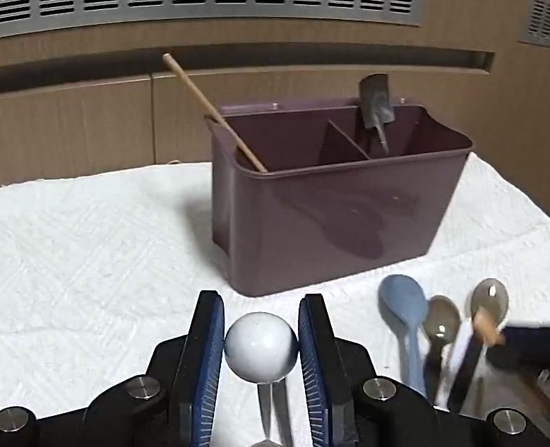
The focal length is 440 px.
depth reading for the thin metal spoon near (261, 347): 112 millimeters
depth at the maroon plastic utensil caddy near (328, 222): 283 millimeters
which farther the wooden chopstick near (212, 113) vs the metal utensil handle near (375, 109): the metal utensil handle
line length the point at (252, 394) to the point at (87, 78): 296 millimeters
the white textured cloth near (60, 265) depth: 299 millimeters
